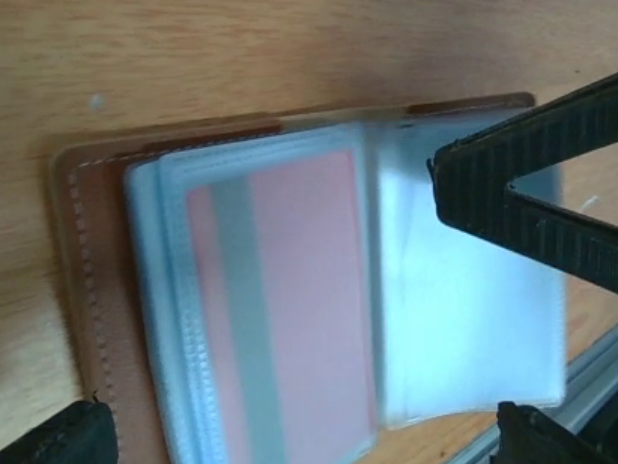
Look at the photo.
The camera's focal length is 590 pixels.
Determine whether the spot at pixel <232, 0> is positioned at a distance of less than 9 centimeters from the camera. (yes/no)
No.
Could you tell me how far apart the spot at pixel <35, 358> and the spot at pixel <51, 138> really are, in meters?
Straight line: 0.042 meters.
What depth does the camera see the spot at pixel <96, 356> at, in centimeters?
Approximately 11.7 centimeters.
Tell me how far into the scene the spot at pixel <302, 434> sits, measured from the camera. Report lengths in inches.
I'd say 6.0 inches.
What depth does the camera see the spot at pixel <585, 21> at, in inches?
Depth: 10.8 inches.
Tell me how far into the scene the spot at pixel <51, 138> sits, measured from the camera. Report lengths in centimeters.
It's 10.8 centimeters away.
